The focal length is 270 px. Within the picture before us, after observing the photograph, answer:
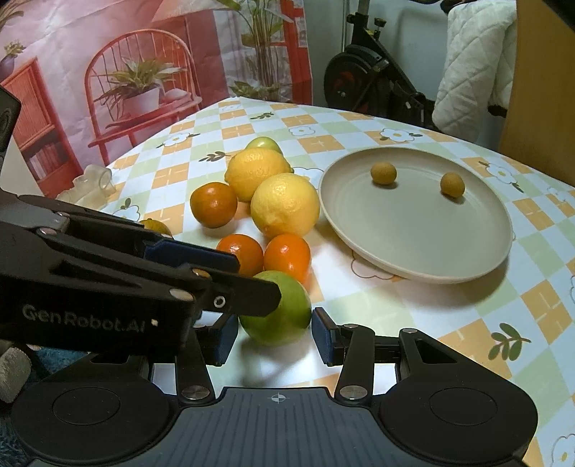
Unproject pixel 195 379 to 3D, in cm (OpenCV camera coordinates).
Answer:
(-2.1, 3.4, 6.3)

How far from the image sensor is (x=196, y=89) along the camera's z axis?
841 mm

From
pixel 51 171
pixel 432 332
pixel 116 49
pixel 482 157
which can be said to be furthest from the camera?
pixel 51 171

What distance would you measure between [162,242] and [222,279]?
48mm

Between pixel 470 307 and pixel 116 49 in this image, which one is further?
pixel 116 49

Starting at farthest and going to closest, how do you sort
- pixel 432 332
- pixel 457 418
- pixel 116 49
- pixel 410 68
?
pixel 410 68 > pixel 116 49 > pixel 432 332 > pixel 457 418

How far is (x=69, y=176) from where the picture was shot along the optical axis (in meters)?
0.77

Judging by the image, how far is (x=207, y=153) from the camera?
384 mm

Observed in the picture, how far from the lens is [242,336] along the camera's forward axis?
0.18 metres

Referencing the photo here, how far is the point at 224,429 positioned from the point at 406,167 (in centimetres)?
31.8

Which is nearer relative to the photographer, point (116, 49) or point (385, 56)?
point (116, 49)

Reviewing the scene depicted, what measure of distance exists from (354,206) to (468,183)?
0.470 ft

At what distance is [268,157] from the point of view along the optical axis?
0.24 m

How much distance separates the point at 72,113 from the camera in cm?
63.9

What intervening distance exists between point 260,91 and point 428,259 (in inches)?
40.35

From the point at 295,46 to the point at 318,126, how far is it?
2.599ft

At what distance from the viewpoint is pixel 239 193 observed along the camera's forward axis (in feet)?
0.82

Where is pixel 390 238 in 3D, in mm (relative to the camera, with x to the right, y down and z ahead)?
(98, -12, 217)

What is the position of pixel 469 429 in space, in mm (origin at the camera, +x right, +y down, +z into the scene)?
(39, 36, 34)

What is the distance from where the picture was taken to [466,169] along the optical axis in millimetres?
239

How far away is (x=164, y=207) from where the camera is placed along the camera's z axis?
0.30 meters

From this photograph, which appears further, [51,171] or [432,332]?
[51,171]

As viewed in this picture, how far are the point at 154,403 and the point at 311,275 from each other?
0.17 meters
